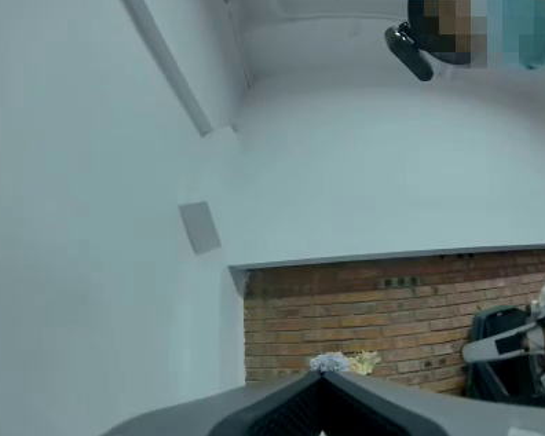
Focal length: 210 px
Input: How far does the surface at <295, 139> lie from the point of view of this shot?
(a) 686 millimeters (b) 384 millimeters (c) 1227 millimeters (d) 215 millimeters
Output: (c)
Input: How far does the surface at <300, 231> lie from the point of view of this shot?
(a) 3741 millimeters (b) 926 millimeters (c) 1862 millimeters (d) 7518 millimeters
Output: (b)
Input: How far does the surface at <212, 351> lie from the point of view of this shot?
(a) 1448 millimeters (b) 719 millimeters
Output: (b)
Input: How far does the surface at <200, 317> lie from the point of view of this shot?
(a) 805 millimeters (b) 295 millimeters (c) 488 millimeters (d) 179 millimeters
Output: (a)
